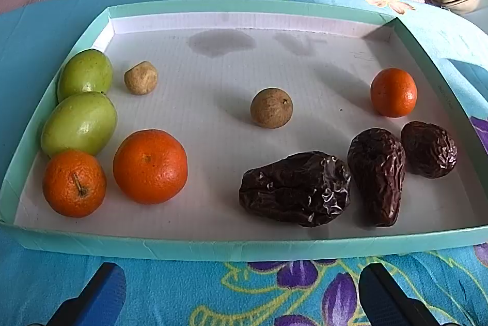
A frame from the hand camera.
In this image, is the orange located at (151,161) narrower than 20mm? nope
Before I do anything, I need to know how wide the round brown fruit located at (271,107) is. Tell me briefly. Looks like 26mm.
Please work out how wide the dark wrinkled date located at (303,189) is. Tell me briefly. Maybe 34mm.
How far does the dark wrinkled date located at (303,189) extend at its longest? Answer in a sentence. It measures roughly 53mm.
Find the depth of the round brown fruit located at (271,107). Tell me briefly. 183mm.
Range to the orange located at (151,161)? Tell me briefly. Looks like 146mm.
